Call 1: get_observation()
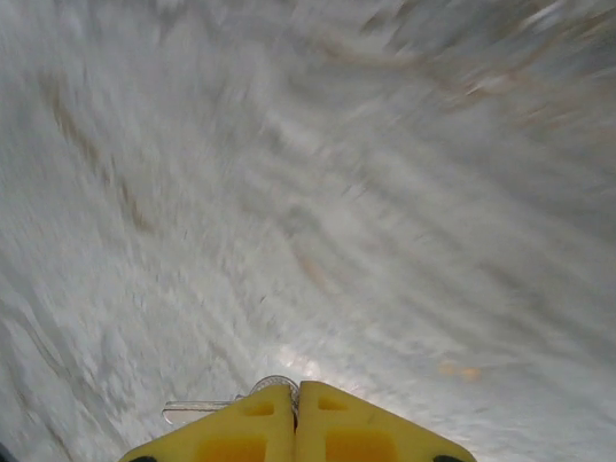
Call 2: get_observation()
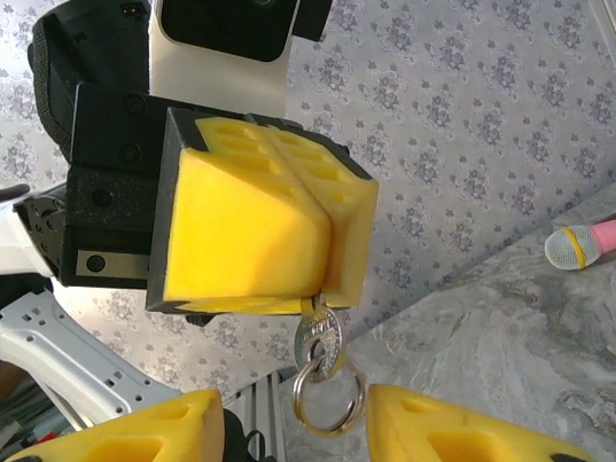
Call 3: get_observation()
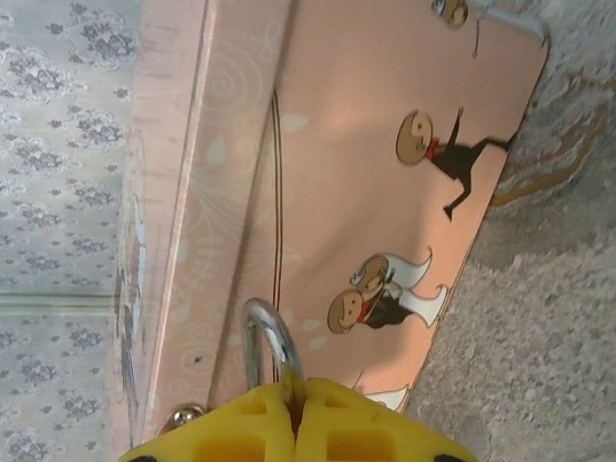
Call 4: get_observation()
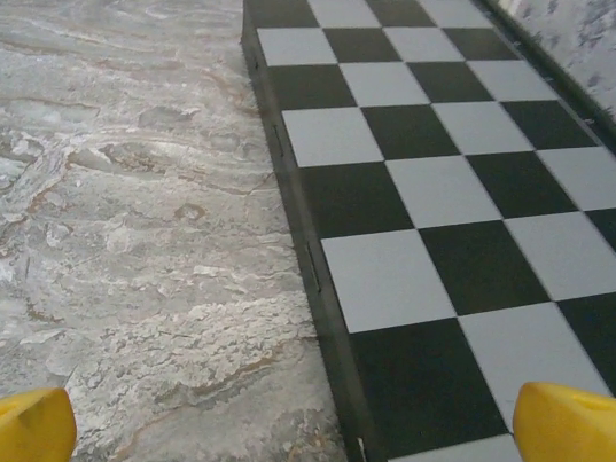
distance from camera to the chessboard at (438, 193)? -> 19.6 centimetres
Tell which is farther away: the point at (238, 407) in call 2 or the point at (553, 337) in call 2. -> the point at (238, 407) in call 2
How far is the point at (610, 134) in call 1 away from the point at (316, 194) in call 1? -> 9.2 centimetres
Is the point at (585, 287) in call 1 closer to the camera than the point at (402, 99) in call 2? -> yes
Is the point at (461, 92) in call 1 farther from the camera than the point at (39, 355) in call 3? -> no
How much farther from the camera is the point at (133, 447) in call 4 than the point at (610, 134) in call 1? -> 2.8 centimetres
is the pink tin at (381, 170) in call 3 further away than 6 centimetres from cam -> yes
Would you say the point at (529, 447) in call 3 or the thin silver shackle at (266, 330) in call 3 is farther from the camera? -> the point at (529, 447) in call 3
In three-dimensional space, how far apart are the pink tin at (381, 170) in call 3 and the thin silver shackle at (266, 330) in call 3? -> 4.6 centimetres
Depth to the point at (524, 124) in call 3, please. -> 12.0 centimetres
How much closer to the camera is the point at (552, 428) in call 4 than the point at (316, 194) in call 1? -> 8.4 centimetres
